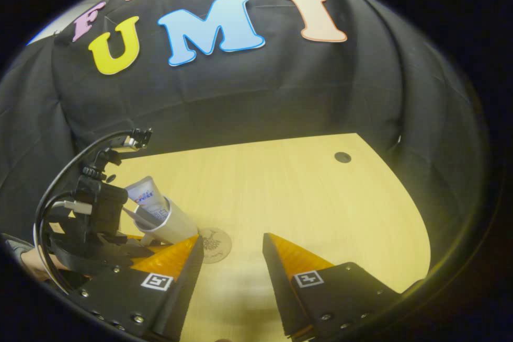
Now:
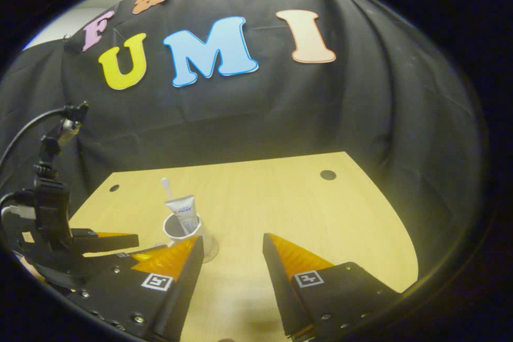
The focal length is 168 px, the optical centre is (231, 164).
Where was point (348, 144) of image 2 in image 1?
[360, 125]
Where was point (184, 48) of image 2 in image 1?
[181, 26]
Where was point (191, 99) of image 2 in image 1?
[190, 78]
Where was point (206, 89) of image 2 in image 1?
[207, 67]
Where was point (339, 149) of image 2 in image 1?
[350, 131]
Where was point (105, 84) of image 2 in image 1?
[95, 71]
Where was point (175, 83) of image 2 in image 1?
[171, 62]
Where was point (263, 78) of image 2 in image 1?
[271, 54]
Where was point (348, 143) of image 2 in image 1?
[359, 125]
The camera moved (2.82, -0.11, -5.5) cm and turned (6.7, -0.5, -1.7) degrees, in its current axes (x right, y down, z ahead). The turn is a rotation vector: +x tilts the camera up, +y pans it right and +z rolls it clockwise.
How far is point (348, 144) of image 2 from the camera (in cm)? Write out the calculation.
In image 1: (360, 125)
Lens distortion: too large to triangulate
Depth ≈ 61.2 cm
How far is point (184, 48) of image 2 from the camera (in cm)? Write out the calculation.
In image 1: (181, 26)
Lens distortion: too large to triangulate
Depth ≈ 51.7 cm
